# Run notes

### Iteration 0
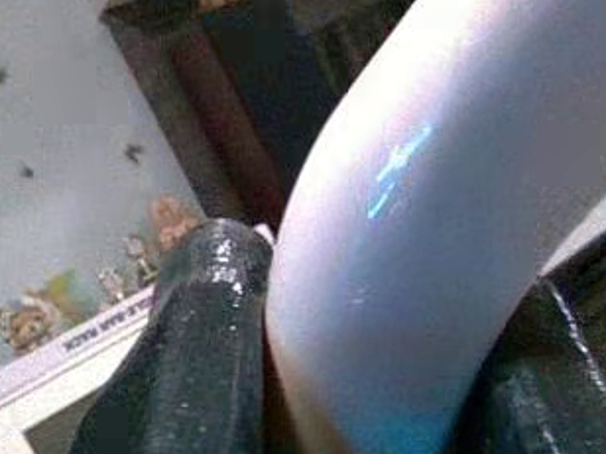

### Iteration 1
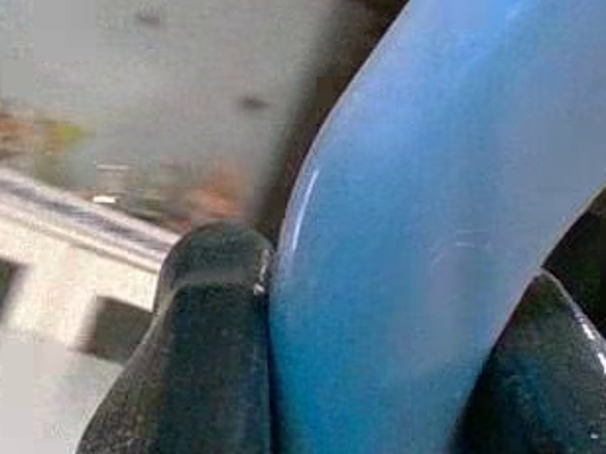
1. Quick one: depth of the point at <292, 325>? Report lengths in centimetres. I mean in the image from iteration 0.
6.7 centimeters
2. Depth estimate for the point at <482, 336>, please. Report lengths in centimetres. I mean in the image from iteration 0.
6.5 centimeters
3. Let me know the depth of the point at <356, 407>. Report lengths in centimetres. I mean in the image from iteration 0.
6.6 centimeters
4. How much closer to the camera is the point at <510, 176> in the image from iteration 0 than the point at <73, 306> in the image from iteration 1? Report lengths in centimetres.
97.6 centimeters
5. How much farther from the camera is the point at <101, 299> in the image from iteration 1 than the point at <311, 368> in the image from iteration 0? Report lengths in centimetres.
97.9 centimeters
